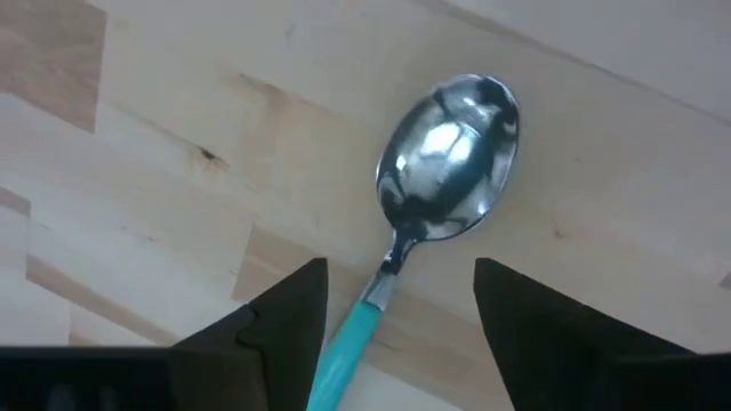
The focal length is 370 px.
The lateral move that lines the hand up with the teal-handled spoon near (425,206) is 7 millimetres right.
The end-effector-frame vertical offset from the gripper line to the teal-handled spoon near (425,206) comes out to 16 millimetres up.
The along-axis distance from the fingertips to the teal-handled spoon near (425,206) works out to 13 millimetres.
